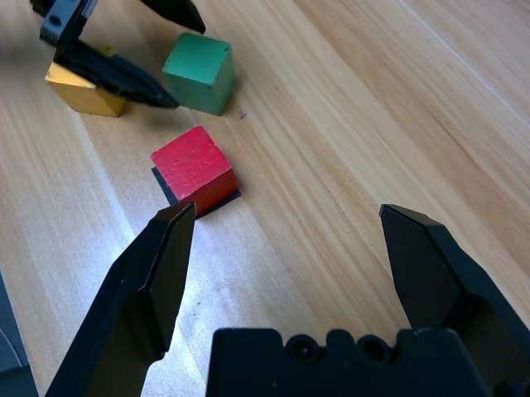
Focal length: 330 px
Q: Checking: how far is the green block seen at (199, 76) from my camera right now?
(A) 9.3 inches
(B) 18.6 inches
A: (A)
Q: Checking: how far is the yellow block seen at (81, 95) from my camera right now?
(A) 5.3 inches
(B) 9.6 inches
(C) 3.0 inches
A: (B)
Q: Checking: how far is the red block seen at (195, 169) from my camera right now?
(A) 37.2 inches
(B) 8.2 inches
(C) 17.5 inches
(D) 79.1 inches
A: (B)
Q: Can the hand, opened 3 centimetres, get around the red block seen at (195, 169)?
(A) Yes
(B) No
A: (B)
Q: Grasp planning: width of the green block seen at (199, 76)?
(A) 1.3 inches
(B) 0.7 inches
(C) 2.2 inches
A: (C)
